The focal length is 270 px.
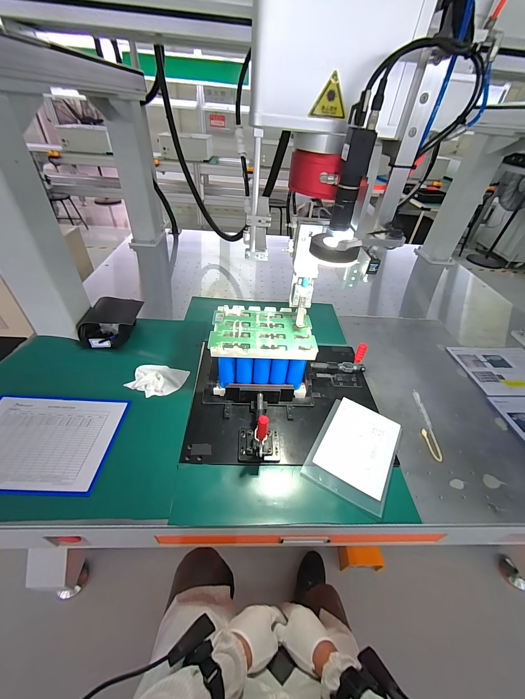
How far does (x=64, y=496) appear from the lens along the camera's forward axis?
0.503 metres

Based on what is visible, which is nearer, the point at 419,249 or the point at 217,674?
the point at 217,674

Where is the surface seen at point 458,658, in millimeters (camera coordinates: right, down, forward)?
(703, 1109, 975)

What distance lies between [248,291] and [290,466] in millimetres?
750

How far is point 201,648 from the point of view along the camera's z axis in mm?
407

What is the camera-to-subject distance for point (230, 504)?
52.5cm

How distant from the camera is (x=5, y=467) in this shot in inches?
21.16

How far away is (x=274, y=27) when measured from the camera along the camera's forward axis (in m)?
0.301

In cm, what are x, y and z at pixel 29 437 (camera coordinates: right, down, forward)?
(-49.8, 18.7, 58.1)

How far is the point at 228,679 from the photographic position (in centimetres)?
40.7

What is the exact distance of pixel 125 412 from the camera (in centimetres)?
64.8

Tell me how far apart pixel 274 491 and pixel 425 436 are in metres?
0.388

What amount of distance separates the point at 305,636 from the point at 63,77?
1.359m

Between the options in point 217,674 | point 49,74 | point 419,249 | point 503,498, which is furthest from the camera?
point 419,249

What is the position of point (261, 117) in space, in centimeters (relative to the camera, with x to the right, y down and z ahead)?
(-0.1, -29.8, 35.0)

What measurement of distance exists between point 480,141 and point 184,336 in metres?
1.474

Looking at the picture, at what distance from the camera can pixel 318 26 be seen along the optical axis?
0.302 meters

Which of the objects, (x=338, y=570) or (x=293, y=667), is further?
(x=338, y=570)

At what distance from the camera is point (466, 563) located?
3.671 feet

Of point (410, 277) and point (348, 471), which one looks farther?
point (410, 277)

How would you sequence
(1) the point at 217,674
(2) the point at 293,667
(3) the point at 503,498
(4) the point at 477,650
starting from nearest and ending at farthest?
(1) the point at 217,674 → (2) the point at 293,667 → (3) the point at 503,498 → (4) the point at 477,650

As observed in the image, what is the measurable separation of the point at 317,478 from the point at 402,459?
205 millimetres

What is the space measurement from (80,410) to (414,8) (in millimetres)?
853
